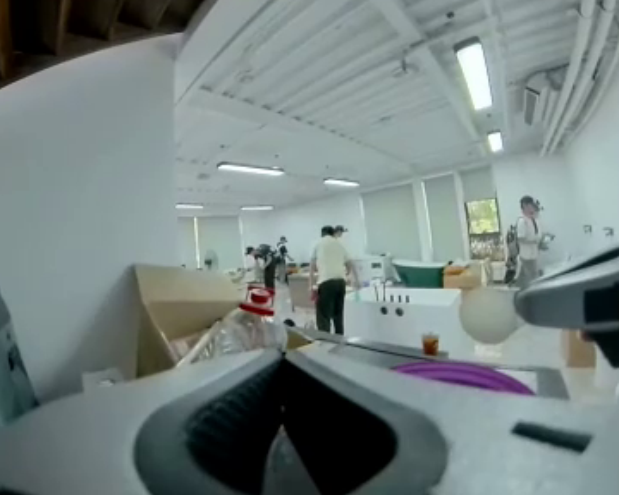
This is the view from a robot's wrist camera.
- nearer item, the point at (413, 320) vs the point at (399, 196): The point at (413, 320).
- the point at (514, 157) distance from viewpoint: 4.23 metres.
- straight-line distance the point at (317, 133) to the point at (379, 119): 0.83 metres.
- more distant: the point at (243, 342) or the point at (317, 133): The point at (317, 133).
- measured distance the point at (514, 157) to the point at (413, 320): 4.04 metres.
